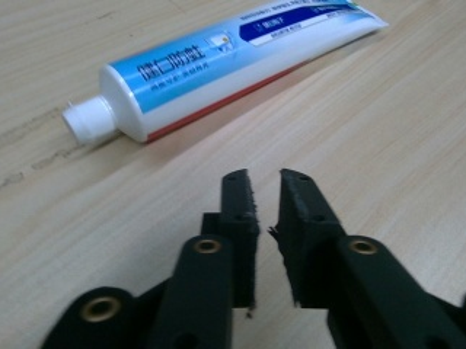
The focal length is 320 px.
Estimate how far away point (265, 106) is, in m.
0.180
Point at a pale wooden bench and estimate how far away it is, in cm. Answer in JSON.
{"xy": [439, 146], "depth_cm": 17.9}
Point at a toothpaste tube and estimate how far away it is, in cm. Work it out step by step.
Location: (220, 66)
Endpoints: (205, 28), (238, 98)
Apparent size = sqrt((238 - 205)^2 + (98 - 28)^2) = 77 px
Real size ≈ 3.8 cm
Distance = focal length * real size / apparent size = 320 * 3.8 / 77 = 15.8 cm
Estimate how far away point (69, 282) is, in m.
0.127
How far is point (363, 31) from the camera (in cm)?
20.6
